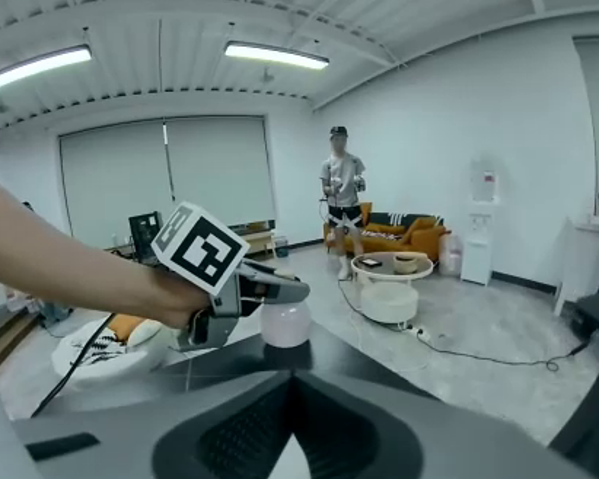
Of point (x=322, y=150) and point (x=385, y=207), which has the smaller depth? point (x=385, y=207)
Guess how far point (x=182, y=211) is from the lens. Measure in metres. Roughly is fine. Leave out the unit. 0.2
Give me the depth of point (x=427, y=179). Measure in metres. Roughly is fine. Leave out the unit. 2.5
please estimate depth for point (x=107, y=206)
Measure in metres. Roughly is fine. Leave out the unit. 2.6
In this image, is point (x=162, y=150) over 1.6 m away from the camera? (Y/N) Y
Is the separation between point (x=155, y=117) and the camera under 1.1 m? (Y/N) N
